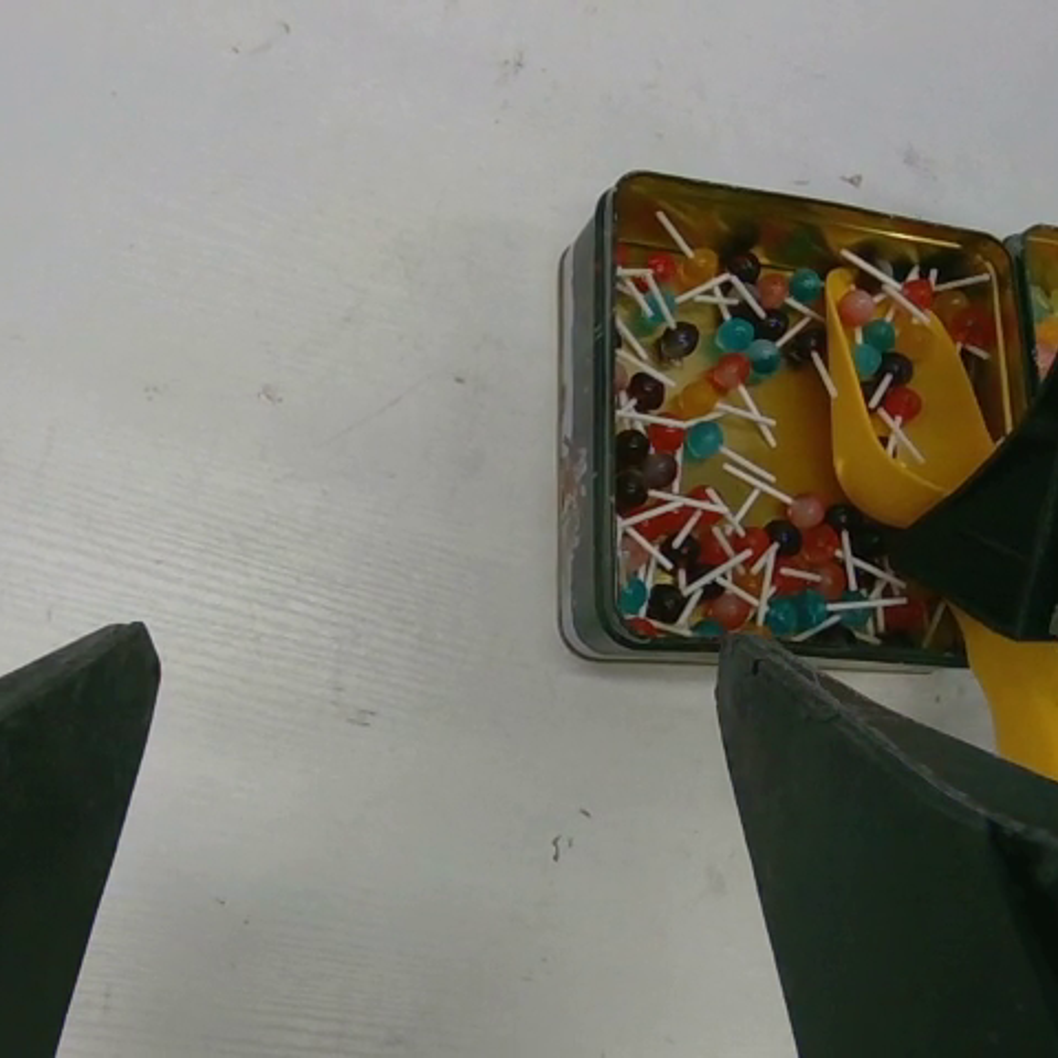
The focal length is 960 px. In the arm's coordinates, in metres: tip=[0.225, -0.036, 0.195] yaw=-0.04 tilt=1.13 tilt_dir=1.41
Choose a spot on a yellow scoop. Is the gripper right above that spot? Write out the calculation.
Yellow scoop: at (1039, 717)
Where the gripper would land: (317, 709)
Offset right in the image ~ 0.231 m
Offset up in the image ~ -0.001 m
Image right, in the arm's axes = (cos(yaw), sin(yaw)) = (cos(-0.04), sin(-0.04)) = (0.999, -0.040)
Image up, in the arm's axes = (-sin(yaw), cos(yaw)) = (0.040, 0.999)
Move = offset right * image right + offset up * image up = 0.231 * (0.999, -0.040) + (-0.001) * (0.040, 0.999) = (0.231, -0.010) m
New position = tip + move = (0.225, -0.036) + (0.231, -0.010) = (0.456, -0.046) m
Length of the move = sqrt(0.231**2 + (-0.010)**2) = 0.231 m
Lined up (within 0.02 m)? 0.231 >= 0.02, so no
